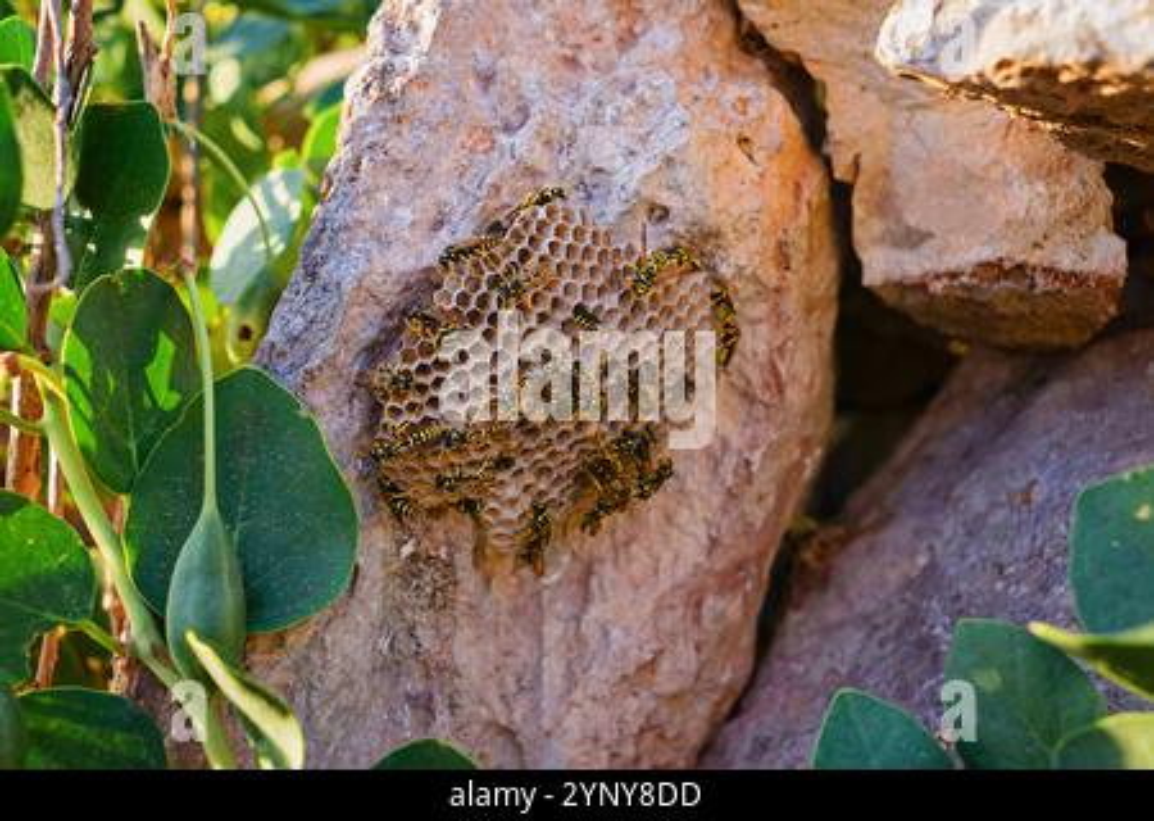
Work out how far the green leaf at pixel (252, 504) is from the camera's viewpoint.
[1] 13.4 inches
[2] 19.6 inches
2
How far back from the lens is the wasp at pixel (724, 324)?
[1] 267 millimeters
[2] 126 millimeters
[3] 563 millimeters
3
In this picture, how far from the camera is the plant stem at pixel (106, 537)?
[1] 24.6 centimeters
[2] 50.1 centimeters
2
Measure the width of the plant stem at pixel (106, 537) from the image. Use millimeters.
4 millimeters
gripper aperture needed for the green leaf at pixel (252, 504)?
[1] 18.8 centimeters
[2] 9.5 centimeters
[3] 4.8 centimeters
3
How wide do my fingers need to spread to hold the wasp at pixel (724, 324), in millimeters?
5 millimeters
